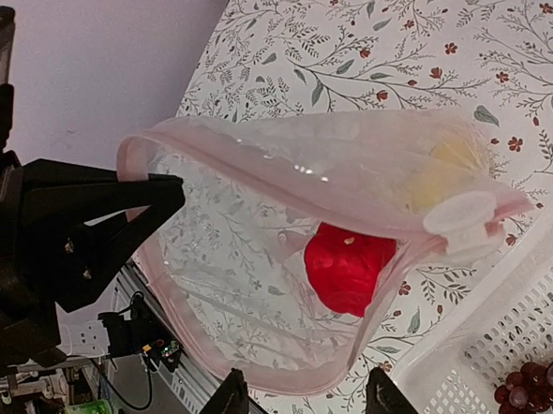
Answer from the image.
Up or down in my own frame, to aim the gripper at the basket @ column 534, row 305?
Down.
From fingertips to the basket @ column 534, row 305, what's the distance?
281 mm.
